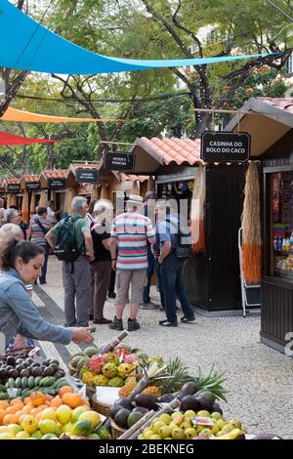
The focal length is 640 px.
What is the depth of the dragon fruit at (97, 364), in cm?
422.3
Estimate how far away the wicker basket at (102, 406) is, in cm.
382.0
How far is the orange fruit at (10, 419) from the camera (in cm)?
325.4
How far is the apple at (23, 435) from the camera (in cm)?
300.2
